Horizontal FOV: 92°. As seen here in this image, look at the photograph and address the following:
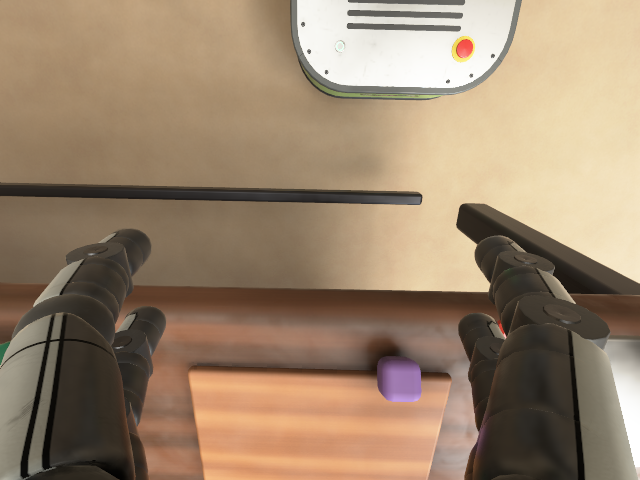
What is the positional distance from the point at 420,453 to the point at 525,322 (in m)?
0.284

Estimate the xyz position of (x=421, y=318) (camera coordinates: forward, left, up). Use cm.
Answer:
(25.1, -8.2, -6.3)

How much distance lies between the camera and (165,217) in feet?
3.399

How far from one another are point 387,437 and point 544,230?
106.0 centimetres

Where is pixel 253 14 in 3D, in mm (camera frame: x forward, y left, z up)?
(830, 177, 602)

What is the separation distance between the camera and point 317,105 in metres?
0.911

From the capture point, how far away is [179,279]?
112.0 centimetres

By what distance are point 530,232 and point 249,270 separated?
0.859 meters

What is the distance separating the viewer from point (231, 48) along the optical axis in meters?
0.859

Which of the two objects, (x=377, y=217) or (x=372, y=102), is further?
(x=377, y=217)

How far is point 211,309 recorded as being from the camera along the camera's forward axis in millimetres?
252

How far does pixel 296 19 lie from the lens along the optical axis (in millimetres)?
624

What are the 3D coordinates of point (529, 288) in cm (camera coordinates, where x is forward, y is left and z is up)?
(8.5, -5.7, -1.3)

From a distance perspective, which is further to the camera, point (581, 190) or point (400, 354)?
point (581, 190)

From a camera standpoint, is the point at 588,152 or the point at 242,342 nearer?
the point at 242,342

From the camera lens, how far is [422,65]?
2.141 feet

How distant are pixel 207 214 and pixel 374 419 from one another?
2.958ft

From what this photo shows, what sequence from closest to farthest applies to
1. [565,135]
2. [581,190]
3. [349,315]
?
1. [349,315]
2. [565,135]
3. [581,190]

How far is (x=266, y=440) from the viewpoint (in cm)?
28.2

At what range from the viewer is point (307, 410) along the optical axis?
0.268 meters

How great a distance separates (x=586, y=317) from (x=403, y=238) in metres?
1.015

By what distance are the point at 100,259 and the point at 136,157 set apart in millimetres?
1038

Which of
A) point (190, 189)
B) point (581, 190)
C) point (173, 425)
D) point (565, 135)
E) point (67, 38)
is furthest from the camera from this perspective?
point (581, 190)
